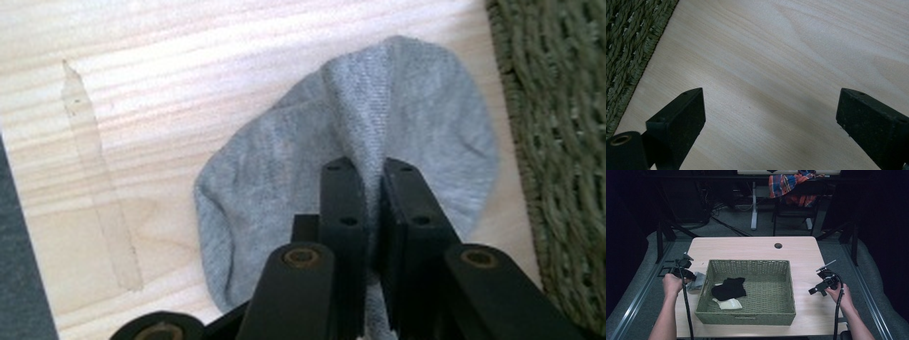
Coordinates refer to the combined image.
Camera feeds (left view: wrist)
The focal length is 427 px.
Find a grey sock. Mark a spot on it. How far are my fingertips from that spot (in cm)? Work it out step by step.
Where the fingertips would meet: at (375, 202), depth ≈ 11.2 cm
Grey sock: at (413, 126), depth ≈ 15.5 cm
Ahead = object depth − fingertip depth = 15.5 − 11.2 = 4.3 cm
Right of the fingertips ≈ 1.8 cm
Down from the fingertips ≈ -2.7 cm
Total distance = √(ahead² + right² + down²) = √(4.3² + 1.8² + (-2.7)²) = 5.4 cm
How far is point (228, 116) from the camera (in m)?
0.163
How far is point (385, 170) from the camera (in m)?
0.117
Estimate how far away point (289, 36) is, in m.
0.163
